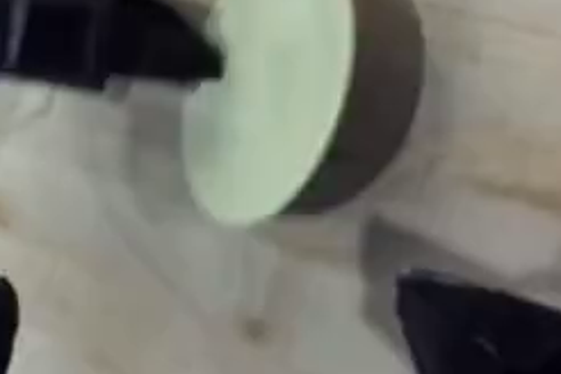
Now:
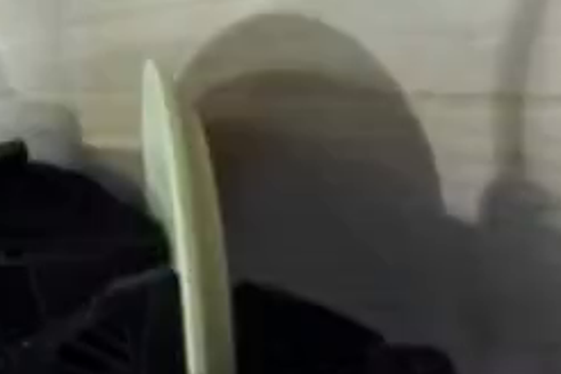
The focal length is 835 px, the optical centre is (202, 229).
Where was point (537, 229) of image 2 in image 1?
[456, 89]
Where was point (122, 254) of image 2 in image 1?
[198, 46]
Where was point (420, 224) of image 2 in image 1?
[391, 77]
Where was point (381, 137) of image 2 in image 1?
[388, 23]
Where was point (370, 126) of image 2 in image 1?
[383, 15]
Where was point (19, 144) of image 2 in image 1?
out of view
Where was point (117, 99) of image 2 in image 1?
out of view
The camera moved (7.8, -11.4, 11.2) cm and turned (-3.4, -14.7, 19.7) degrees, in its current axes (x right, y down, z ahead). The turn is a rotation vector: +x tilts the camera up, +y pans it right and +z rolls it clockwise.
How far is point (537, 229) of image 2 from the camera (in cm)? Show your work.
Same point in image 1: (456, 89)
Lens distortion: small
Without the rotation = (456, 89) rotated by (3.4, 14.7, -19.7) degrees = (634, -108)
Parallax in y = -108 - 229 = -337 px
Pixels from centre = -108 - 229 = -337 px
Depth = (focal length * move down - pixels from centre * move ahead) / parallax = (835 * (-11.4) - (-337) * 11.2) / (-337) = (-9519 - (-3774.4)) / (-337) = -5744.6 / (-337) = 17.0 cm
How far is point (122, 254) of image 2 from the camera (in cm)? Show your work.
Same point in image 1: (198, 46)
Lens distortion: small
Without the rotation = (198, 46) rotated by (3.4, 14.7, -19.7) degrees = (340, -36)
Parallax in y = -36 - 254 = -290 px
Pixels from centre = -36 - 229 = -265 px
Depth = (focal length * move down - pixels from centre * move ahead) / parallax = (835 * (-11.4) - (-265) * 11.2) / (-290) = (-9519 - (-2968)) / (-290) = -6551 / (-290) = 22.6 cm
